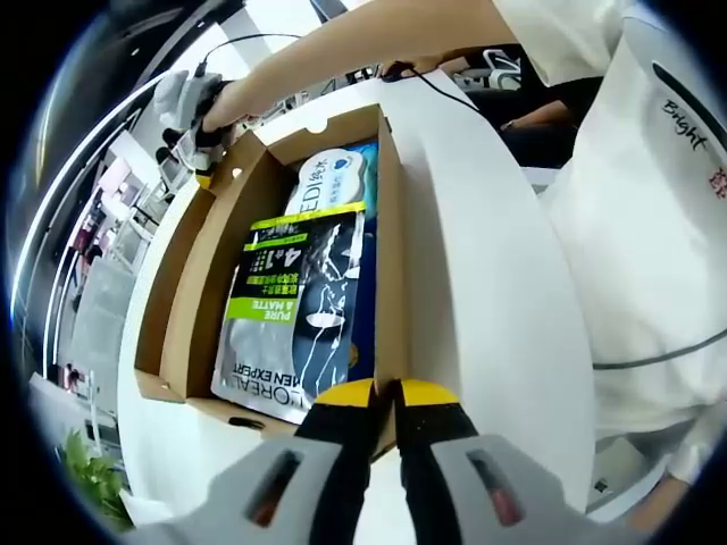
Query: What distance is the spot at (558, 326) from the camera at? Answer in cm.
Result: The camera is 14.7 centimeters from the spot at (558, 326).
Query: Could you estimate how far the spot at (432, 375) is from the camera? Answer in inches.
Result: Around 6.6 inches.
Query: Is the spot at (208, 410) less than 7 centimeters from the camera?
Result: no
